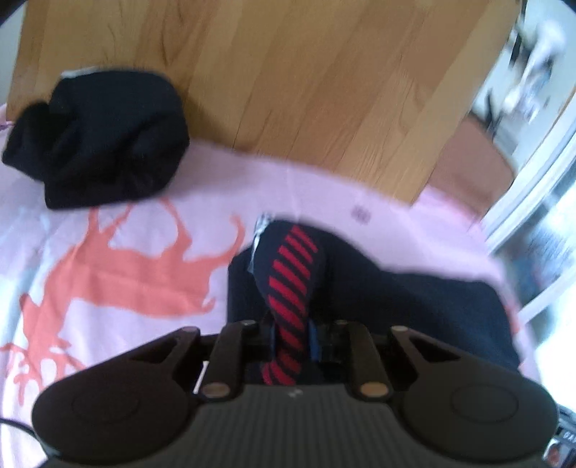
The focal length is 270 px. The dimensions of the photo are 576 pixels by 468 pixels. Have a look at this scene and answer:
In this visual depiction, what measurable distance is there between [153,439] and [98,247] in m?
0.19

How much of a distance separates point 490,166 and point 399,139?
0.934 ft

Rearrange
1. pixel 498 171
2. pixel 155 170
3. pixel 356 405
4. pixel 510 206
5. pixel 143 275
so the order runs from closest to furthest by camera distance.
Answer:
1. pixel 356 405
2. pixel 143 275
3. pixel 155 170
4. pixel 498 171
5. pixel 510 206

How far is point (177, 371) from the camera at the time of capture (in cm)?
6.5

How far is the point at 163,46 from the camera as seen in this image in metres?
0.24

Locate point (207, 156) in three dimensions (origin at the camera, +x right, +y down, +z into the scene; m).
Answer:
(-0.117, -0.120, 0.327)

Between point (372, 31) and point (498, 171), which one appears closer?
point (372, 31)

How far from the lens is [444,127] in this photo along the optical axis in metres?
0.39

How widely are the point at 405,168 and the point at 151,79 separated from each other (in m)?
0.43

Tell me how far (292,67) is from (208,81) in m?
0.11

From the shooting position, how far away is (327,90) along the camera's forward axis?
331 mm

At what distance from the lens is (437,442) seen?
0.04m

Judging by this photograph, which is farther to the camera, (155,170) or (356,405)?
(155,170)

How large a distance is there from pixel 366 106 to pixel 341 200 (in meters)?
0.15

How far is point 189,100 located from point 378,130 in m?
0.29

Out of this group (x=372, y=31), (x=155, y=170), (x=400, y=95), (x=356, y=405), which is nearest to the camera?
(x=356, y=405)

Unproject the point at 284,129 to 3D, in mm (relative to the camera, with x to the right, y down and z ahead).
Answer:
(-17, -173, 367)

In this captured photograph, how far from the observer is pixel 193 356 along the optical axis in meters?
0.08

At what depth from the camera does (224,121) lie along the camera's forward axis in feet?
1.11

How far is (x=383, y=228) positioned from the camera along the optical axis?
1.280ft

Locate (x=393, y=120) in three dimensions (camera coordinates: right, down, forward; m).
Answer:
(0.159, -0.204, 0.378)

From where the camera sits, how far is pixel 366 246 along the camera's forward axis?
0.34m
